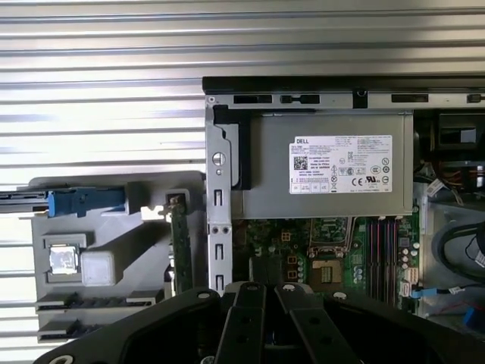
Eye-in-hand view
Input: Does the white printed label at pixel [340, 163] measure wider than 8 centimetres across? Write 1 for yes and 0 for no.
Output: 0
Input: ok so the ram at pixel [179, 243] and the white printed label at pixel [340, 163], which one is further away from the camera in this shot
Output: Of the two, the ram at pixel [179, 243] and the white printed label at pixel [340, 163], the farther is the ram.
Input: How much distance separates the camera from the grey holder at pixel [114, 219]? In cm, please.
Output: Seen from the camera, the grey holder at pixel [114, 219] lies at a depth of 37.0 centimetres.
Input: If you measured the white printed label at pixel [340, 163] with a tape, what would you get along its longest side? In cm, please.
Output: The length of the white printed label at pixel [340, 163] is about 7.7 centimetres.
